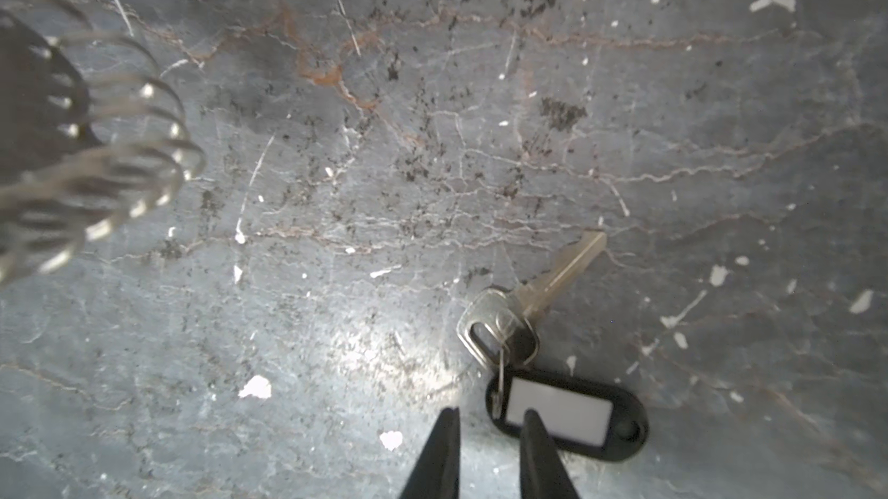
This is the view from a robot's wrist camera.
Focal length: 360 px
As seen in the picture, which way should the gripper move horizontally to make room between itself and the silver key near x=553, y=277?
left
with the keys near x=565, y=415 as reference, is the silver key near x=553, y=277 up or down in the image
up
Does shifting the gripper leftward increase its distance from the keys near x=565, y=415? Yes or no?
yes
